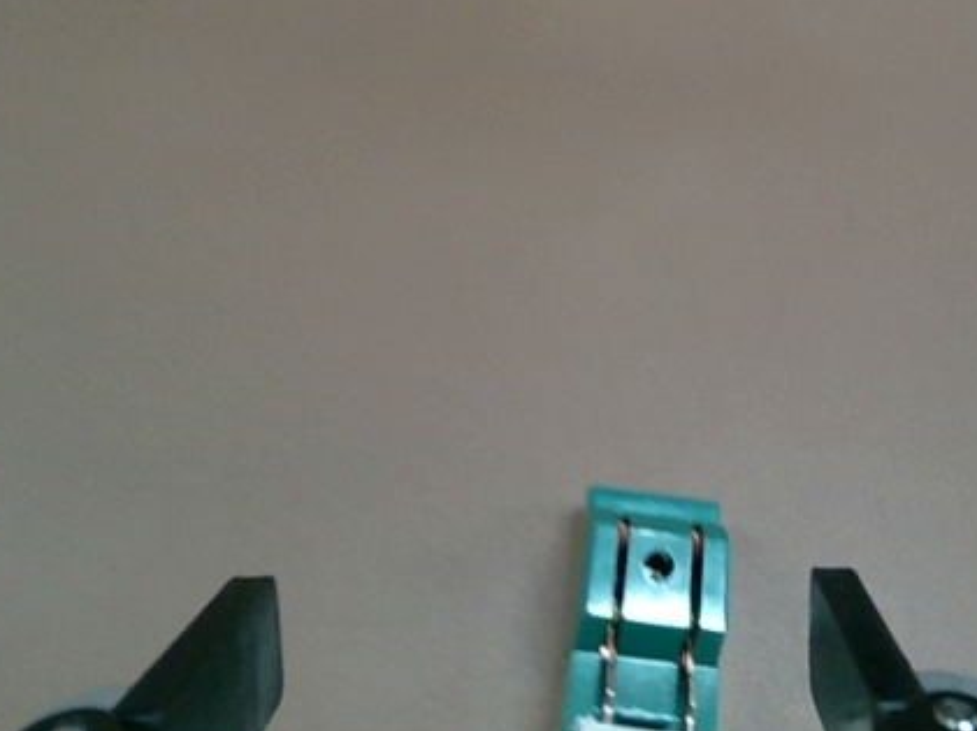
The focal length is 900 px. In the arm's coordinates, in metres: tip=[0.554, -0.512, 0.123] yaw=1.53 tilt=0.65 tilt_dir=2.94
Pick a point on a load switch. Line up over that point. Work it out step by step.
Load switch: pixel (646, 648)
Spot straight below the gripper: (527, 678)
Offset right in the picture ≈ 0.032 m
Offset up in the picture ≈ 0.003 m
Picture right, in the arm's axes = (cos(yaw), sin(yaw)) = (cos(1.53), sin(1.53)) = (0.041, 0.999)
Picture up, in the arm's axes = (-sin(yaw), cos(yaw)) = (-0.999, 0.041)
Move = offset right * picture right + offset up * picture up = 0.032 * (0.041, 0.999) + 0.003 * (-0.999, 0.041) = (-0.002, 0.032) m
Goal = tip + move = (0.554, -0.512) + (-0.002, 0.032) = (0.552, -0.480) m
Length of the move = sqrt((-0.002)^2 + 0.032^2) = 0.032 m
Already lined up (within 0.02 m)? 0.032 >= 0.02, so no
